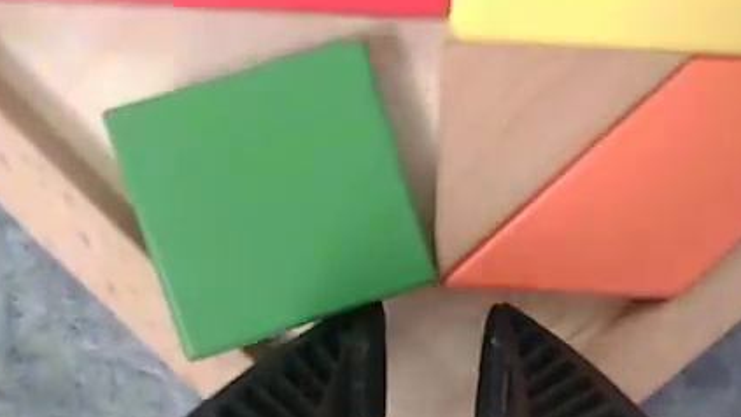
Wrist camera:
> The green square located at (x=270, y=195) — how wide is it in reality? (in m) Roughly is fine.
0.04 meters.
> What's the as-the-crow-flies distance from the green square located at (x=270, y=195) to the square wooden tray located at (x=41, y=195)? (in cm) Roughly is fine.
4 centimeters.
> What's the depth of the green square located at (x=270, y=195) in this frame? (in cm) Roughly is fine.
12 centimeters.
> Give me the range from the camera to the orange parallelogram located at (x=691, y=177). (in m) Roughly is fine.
0.12 meters.
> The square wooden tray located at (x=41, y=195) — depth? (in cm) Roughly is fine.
12 centimeters.
